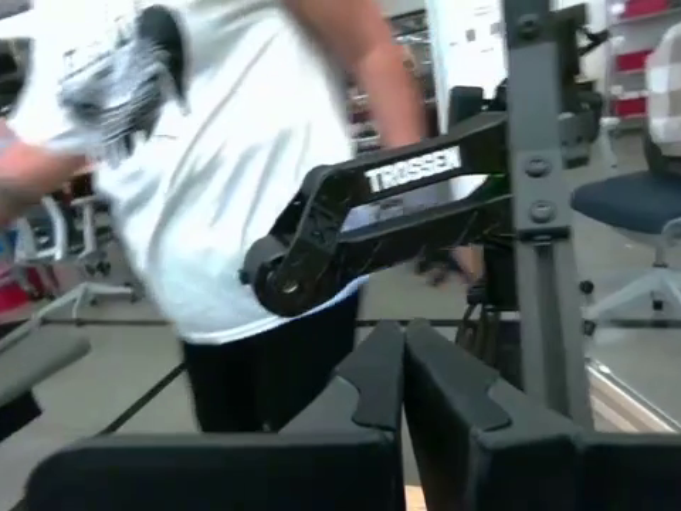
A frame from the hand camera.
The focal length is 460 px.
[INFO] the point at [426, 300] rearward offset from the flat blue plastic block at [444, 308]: no flat blue plastic block in this image
[INFO] farther from viewpoint the point at [20, 300] vs the white shirt at [231, 171]: the point at [20, 300]
[INFO] distance from camera to the point at [602, 286]: 1.9 metres
[INFO] depth gap the point at [114, 330] vs the point at [478, 224]: 2.3 metres
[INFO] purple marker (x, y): not visible
